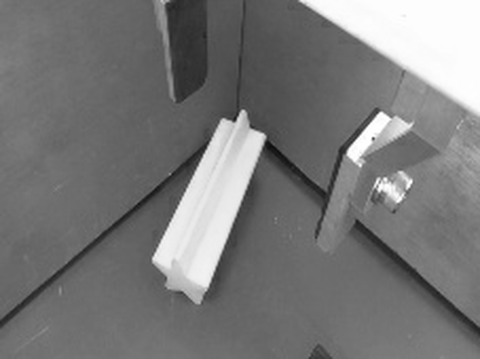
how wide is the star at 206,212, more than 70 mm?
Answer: No
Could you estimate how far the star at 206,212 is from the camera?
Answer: Around 297 mm
